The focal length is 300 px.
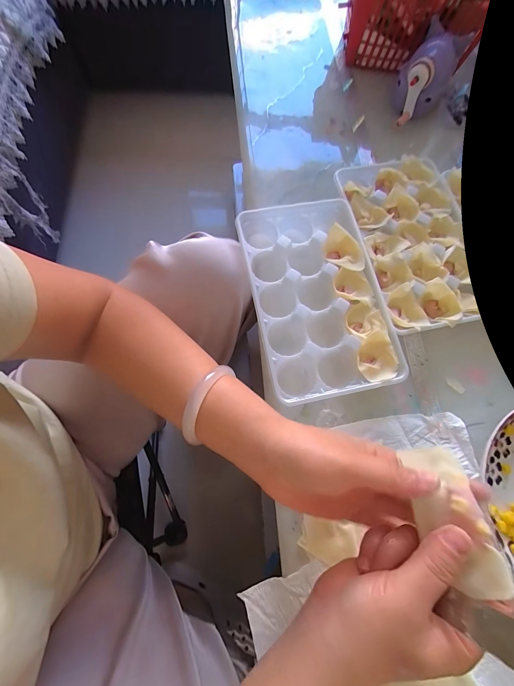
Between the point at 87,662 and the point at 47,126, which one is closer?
the point at 87,662

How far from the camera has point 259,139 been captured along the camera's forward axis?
489mm

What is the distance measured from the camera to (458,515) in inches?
7.36

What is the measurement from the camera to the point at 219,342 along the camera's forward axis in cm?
36.0

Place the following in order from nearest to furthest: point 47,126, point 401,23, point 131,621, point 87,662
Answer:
point 87,662
point 131,621
point 401,23
point 47,126

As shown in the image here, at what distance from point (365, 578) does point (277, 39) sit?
2.356ft

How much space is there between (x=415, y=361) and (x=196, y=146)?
107.5 centimetres

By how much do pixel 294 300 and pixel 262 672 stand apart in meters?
0.305

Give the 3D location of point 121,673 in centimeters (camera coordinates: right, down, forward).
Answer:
(-12.9, 31.4, 28.5)

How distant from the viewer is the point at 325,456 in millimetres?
199

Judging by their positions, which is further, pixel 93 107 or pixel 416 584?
pixel 93 107

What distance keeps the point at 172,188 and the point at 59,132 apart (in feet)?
1.206

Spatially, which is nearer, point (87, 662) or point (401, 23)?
point (87, 662)

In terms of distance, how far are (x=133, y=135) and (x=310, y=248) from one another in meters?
0.890

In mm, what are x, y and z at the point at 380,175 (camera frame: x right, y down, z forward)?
(162, -219, 393)

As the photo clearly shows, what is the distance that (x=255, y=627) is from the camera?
0.256 meters

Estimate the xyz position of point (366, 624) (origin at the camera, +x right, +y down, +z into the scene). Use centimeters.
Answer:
(6.2, 15.9, 16.9)

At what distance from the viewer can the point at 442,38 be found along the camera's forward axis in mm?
398

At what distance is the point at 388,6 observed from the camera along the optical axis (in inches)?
15.96

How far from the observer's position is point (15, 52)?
60.3 centimetres

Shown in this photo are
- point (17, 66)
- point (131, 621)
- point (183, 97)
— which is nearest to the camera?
point (131, 621)

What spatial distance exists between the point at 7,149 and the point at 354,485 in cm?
76.7

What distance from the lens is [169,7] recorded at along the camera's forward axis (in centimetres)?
81.3
